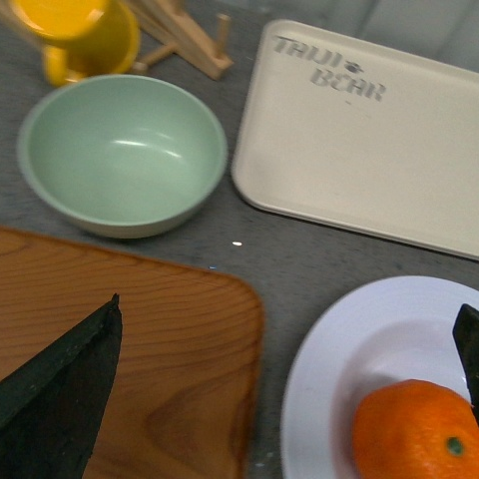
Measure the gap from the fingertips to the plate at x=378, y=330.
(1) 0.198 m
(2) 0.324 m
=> (1)
